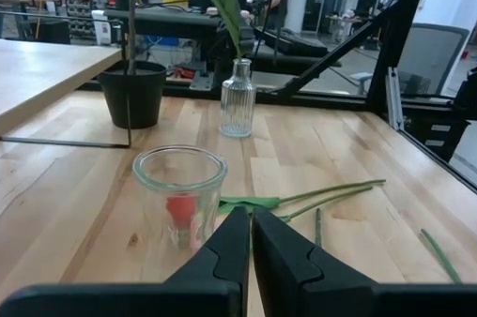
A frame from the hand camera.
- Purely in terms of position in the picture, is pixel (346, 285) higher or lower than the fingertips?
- lower
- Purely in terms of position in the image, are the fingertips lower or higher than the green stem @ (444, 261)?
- higher
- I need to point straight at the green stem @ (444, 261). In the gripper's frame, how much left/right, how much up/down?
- 21.1 cm right and 13.7 cm down
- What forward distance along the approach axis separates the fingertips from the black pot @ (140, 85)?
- 41.0 cm
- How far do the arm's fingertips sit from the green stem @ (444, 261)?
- 29.6 cm
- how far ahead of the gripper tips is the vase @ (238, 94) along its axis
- 40.8 cm
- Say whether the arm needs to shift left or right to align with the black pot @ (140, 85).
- left
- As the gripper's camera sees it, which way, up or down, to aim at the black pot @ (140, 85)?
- up
